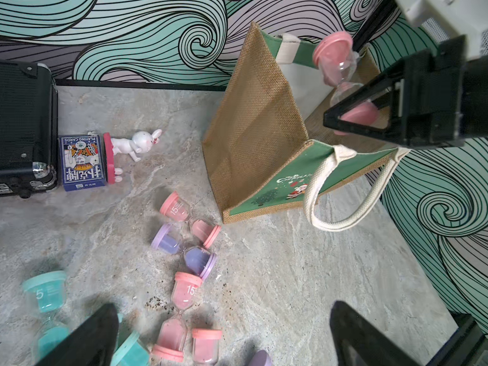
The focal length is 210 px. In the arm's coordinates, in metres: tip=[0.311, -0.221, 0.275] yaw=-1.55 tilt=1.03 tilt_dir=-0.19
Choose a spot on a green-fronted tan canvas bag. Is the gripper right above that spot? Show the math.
Green-fronted tan canvas bag: pixel (256, 125)
Spot straight below the gripper: (162, 316)
Gap right in the image ≈ 0.079 m
Gap up in the image ≈ 0.213 m
Image right, in the arm's axes = (cos(yaw), sin(yaw)) = (cos(-1.55), sin(-1.55)) = (0.021, -1.000)
Image up, in the arm's axes = (-sin(yaw), cos(yaw)) = (1.000, 0.021)
Move = gap right × image right + gap up × image up = 0.079 × (0.021, -1.000) + 0.213 × (1.000, 0.021) = (0.215, -0.075) m
Target = tip + move = (0.311, -0.221) + (0.215, -0.075) = (0.526, -0.296) m
Distance to move = √(0.215² + (-0.075)²) = 0.228 m
Lined up (within 0.02 m)? 0.228 ≥ 0.02, so no
